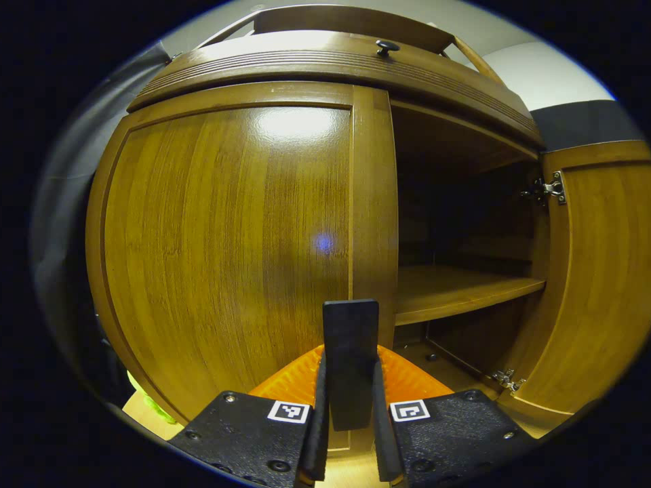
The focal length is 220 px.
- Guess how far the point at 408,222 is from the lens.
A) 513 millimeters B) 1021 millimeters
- A
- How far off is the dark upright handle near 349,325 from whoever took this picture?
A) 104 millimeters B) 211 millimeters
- A
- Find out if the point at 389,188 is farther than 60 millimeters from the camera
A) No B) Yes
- B
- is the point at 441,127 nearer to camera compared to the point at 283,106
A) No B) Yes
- A
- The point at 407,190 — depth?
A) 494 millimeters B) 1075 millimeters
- A
